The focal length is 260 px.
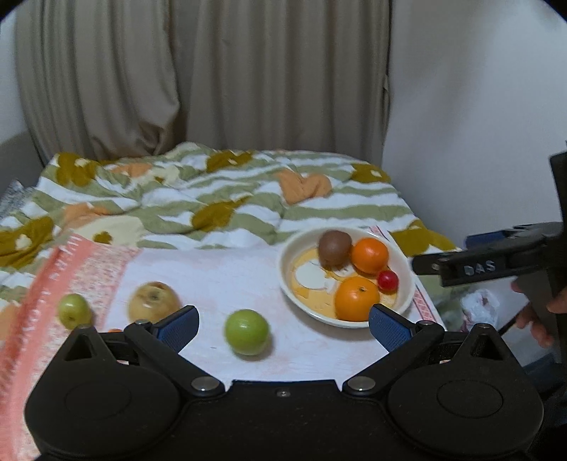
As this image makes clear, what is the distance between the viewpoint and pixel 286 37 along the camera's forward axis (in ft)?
3.257

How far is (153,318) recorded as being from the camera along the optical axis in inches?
10.41

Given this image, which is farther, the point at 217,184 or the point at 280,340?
the point at 217,184

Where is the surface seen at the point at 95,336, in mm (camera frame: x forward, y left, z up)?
(76, 70, -33)

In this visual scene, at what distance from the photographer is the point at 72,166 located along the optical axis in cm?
83.9

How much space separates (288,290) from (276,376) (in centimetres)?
10.6

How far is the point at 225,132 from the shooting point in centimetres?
136.0

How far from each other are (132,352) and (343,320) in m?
0.261

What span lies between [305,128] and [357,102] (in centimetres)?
33.4

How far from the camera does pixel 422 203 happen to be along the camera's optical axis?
103.7cm

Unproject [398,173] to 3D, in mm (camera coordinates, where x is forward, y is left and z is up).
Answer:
(1200, -576, 369)

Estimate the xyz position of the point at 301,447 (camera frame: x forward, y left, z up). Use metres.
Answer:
(0.041, -0.003, -0.040)

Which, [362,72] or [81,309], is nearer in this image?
[81,309]

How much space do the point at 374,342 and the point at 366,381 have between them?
268 mm

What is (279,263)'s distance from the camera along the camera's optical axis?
35.9cm

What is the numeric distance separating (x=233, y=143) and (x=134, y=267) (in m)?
1.188

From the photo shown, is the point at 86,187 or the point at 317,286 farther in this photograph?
the point at 86,187

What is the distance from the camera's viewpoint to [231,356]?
0.284 metres

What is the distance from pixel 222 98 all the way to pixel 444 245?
124.7 centimetres

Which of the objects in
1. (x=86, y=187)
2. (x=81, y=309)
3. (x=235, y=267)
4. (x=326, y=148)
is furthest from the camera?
(x=326, y=148)

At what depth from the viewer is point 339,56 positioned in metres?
1.100

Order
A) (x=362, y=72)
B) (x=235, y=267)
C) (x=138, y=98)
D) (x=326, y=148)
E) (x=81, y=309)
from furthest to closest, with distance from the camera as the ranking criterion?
(x=326, y=148), (x=362, y=72), (x=138, y=98), (x=235, y=267), (x=81, y=309)

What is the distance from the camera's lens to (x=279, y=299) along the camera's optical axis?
1.161 ft
